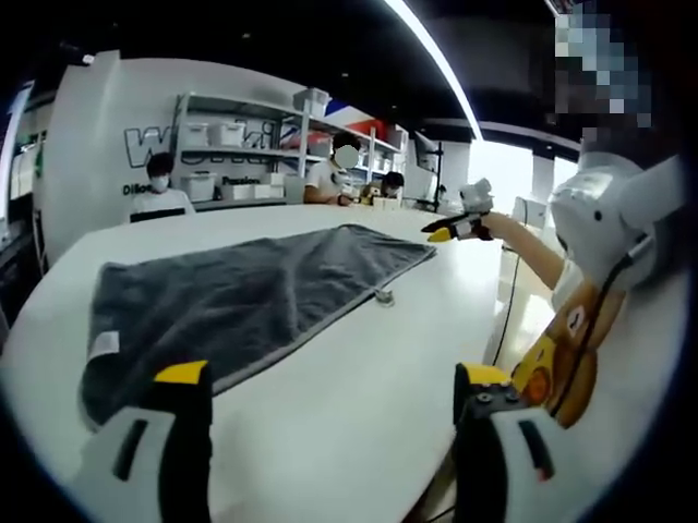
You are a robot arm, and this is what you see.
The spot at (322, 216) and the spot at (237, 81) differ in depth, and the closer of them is the spot at (322, 216).
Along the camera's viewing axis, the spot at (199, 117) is 1.9 m out.
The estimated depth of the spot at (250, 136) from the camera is 2.6 m.
